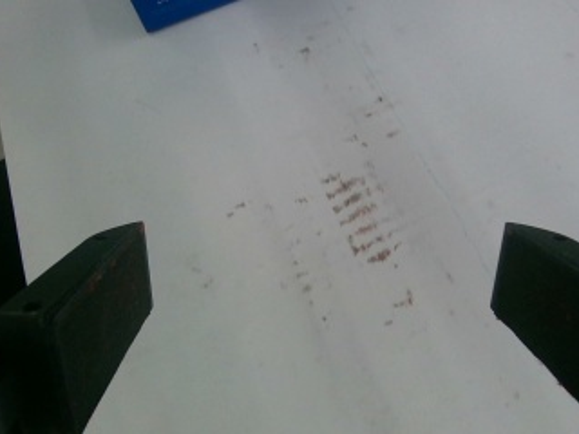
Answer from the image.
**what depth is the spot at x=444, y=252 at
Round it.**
0.27 meters

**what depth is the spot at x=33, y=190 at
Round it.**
0.30 meters

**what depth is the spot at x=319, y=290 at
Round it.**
0.27 meters

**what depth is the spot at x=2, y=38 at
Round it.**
0.35 meters

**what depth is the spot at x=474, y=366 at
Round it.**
0.25 meters

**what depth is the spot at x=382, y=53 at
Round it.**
0.32 meters

